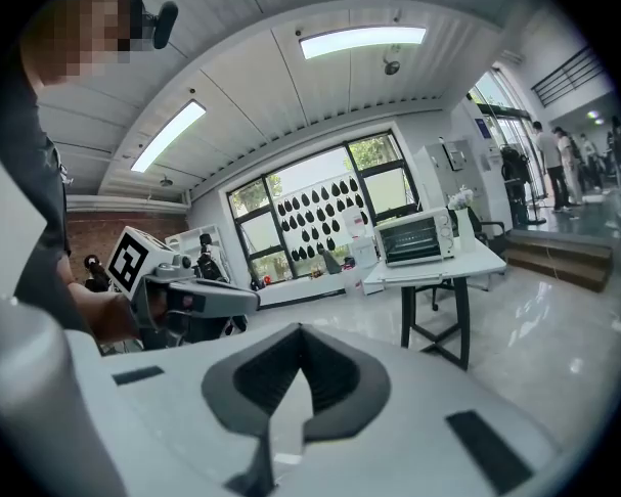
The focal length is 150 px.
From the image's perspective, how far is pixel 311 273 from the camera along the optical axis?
9.369ft

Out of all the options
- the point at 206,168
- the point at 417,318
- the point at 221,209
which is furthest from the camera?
the point at 221,209

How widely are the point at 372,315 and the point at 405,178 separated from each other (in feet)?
8.18

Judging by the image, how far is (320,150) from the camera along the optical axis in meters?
2.67

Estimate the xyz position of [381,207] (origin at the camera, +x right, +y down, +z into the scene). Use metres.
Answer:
(1.305, -0.765, 2.686)

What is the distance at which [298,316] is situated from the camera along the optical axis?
225.0 cm

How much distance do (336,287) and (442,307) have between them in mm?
1598

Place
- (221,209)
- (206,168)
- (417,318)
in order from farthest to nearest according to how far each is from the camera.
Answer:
1. (221,209)
2. (206,168)
3. (417,318)

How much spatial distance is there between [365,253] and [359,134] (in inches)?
85.71

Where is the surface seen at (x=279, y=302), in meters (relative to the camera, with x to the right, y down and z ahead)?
(-0.573, 1.010, 2.781)

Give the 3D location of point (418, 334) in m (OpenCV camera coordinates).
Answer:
(0.959, 0.755, 1.104)

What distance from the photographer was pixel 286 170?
9.316 ft

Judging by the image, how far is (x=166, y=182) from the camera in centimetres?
171.1

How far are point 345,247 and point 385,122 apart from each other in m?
2.41

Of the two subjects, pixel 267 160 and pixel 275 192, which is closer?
pixel 267 160

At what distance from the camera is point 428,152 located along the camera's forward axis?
1711 mm

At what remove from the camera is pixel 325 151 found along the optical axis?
2657mm

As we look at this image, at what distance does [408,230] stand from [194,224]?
380.2 cm

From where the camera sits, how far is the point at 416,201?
2.46m

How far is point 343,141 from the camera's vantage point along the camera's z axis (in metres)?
2.55

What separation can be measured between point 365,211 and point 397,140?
1.49 metres

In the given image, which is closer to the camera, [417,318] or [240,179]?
[417,318]

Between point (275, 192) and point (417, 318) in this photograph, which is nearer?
point (417, 318)
